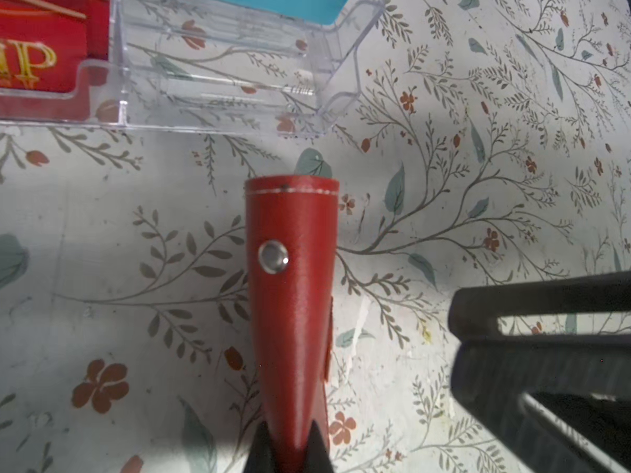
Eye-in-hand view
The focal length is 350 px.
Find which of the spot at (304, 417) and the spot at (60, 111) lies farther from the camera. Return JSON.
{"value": "spot at (60, 111)"}
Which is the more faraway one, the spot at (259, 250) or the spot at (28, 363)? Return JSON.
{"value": "spot at (28, 363)"}
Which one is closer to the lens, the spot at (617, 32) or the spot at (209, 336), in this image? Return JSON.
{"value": "spot at (209, 336)"}
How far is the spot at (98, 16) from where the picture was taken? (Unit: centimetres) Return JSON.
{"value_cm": 10.5}
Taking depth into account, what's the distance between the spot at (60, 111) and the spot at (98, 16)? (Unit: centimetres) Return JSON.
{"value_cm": 3.3}
